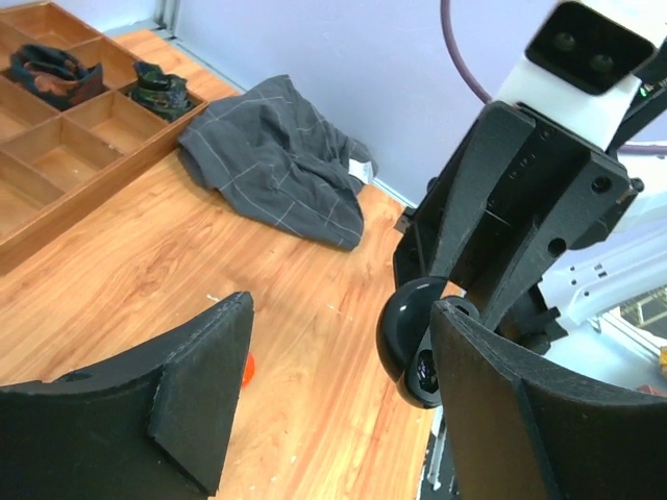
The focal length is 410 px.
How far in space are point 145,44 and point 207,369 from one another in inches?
29.99

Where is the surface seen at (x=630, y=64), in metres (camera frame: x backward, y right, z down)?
(-0.164, 0.118, -0.077)

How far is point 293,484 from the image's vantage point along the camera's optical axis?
0.38m

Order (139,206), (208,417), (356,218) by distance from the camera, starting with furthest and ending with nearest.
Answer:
(356,218) → (139,206) → (208,417)

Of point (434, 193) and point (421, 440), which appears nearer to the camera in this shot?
point (434, 193)

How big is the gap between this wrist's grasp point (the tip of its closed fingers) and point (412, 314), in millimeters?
29

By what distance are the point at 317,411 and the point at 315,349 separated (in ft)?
0.24

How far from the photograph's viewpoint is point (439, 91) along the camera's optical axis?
0.70 m

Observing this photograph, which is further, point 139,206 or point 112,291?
point 139,206

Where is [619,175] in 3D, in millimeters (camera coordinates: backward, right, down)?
(-173, 121, -34)

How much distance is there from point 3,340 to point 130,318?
0.10 meters

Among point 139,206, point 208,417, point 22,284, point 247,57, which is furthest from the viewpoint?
point 247,57

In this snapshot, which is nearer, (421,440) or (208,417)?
(208,417)

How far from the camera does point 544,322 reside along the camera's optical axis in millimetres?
470

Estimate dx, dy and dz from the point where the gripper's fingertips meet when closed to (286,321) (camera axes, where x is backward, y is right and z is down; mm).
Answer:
(-336, -63, 62)

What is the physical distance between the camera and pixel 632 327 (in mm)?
855

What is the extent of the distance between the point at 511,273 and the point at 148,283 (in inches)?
14.99

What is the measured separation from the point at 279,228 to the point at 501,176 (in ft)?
1.31

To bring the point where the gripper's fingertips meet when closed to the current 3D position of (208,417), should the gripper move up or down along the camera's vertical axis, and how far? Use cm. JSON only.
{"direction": "down", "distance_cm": 2.3}

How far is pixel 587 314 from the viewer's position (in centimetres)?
45.7

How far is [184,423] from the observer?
0.09m

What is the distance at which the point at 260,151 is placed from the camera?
0.56m

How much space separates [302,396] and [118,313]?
0.681 feet

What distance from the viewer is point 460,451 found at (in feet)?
0.35

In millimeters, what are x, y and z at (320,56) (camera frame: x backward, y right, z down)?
(-731, -35, -355)

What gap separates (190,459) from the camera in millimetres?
91

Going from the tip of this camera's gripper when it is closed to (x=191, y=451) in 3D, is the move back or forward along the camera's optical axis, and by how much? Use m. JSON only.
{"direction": "back", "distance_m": 0.058}
